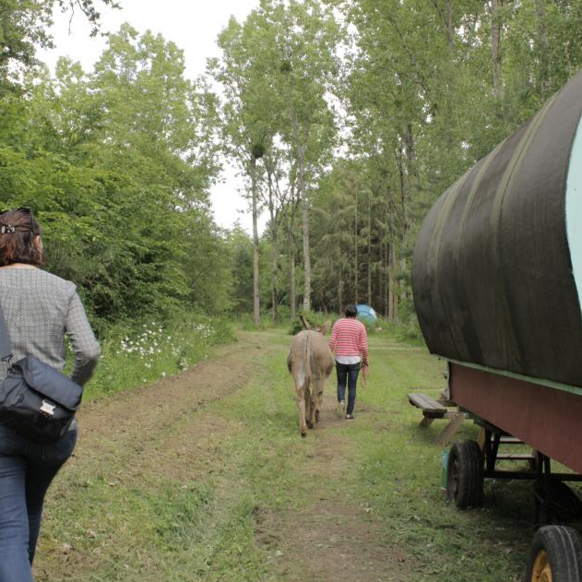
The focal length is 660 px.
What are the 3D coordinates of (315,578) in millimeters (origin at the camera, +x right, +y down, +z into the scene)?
(184, 2121, 4879)

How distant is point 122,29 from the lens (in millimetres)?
39293

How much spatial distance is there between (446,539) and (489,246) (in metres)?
2.84

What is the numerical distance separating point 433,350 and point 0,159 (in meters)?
7.63

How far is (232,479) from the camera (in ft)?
24.9

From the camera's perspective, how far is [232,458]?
8.51 m

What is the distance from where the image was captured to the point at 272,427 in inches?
424

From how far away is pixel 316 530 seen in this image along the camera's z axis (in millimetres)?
5969

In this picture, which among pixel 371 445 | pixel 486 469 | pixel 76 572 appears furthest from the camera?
pixel 371 445

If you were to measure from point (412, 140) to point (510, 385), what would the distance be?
32938 mm

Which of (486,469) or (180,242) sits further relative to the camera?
(180,242)

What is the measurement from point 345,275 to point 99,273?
178 feet

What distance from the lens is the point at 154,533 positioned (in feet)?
18.2

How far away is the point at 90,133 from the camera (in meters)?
16.7

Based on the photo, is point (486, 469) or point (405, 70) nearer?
point (486, 469)

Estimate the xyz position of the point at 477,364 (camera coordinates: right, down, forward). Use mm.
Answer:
(1481, 586, 5268)

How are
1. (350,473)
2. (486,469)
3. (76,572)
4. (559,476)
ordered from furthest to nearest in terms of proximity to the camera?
(350,473) > (486,469) > (559,476) > (76,572)

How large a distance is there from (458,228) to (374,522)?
2.89 m

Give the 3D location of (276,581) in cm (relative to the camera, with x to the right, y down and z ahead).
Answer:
(-11, 211, 481)

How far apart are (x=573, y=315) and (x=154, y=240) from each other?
57.5 ft

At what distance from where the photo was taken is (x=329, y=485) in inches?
296

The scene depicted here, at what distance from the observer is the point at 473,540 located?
569cm
